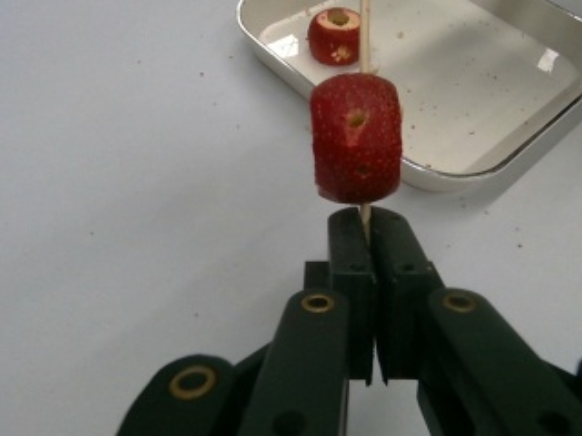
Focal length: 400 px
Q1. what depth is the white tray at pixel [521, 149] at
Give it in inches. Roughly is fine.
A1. Approximately 6in.

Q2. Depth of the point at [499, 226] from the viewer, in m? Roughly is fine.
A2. I'd say 0.15m.

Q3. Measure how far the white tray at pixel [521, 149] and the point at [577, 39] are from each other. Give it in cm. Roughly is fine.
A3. ~11cm

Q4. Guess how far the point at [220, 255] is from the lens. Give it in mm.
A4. Estimated at 142mm.

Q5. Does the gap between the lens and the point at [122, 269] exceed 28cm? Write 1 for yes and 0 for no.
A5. 0

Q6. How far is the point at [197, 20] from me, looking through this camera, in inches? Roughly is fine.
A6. Maybe 9in.

